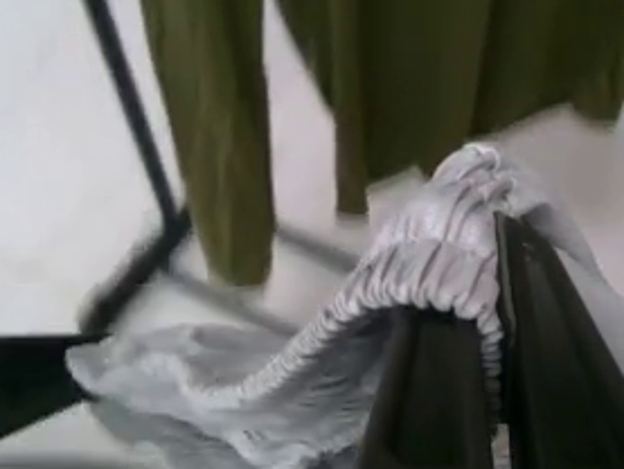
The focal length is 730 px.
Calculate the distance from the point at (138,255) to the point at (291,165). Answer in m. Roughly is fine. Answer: Best guess: 0.29 metres.
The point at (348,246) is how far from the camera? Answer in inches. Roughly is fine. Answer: Depth: 45 inches.
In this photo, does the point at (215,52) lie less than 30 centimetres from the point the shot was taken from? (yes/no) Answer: no
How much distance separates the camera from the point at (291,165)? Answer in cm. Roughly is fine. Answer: Around 125 centimetres.
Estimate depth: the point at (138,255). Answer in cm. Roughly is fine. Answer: I'd estimate 113 centimetres.
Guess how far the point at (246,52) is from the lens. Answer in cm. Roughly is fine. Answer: That's 57 centimetres.
